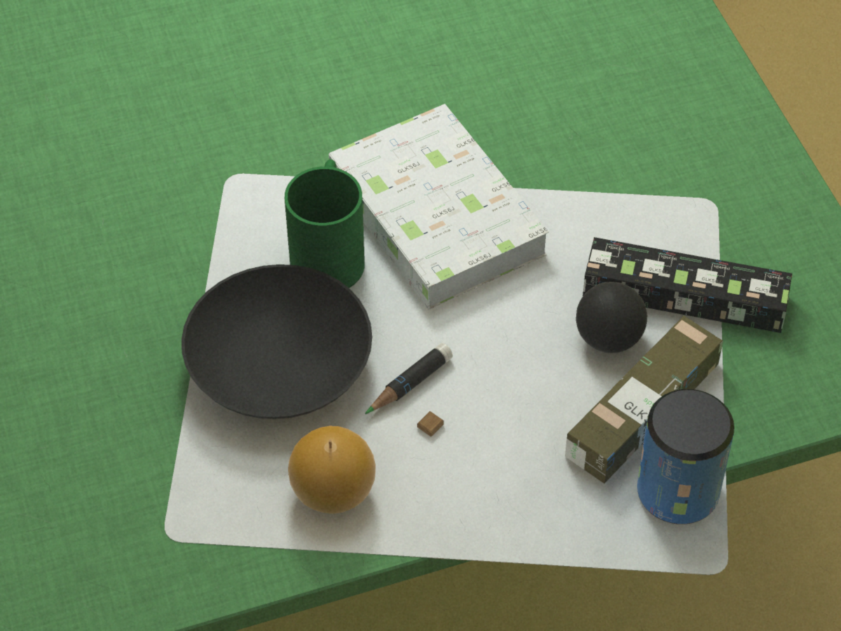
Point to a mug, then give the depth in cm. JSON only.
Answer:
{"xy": [329, 240], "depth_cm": 183.3}

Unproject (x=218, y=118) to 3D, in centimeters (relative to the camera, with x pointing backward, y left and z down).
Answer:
(-203.9, 21.0, -20.4)

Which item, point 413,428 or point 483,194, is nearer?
point 413,428

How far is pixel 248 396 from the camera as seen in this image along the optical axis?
1.82 meters

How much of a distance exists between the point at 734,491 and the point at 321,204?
905 millimetres

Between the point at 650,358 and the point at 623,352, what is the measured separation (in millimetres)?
56

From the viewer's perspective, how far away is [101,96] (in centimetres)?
205.9

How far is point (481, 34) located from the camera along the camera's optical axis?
2115mm

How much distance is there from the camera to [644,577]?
2490mm

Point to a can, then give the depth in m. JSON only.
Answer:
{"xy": [685, 456], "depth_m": 1.653}

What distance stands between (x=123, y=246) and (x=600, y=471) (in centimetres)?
53.0

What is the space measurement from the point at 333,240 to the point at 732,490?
0.93 meters

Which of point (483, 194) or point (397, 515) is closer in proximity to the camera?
point (397, 515)

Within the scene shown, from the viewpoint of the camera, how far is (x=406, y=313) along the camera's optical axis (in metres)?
1.88

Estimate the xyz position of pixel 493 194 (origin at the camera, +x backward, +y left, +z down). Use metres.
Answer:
(-1.927, -0.072, -0.119)

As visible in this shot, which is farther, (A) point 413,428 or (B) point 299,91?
(B) point 299,91

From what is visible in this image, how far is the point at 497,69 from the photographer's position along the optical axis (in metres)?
2.08

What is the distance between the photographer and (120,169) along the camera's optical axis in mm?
1996

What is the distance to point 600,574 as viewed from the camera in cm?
249.2
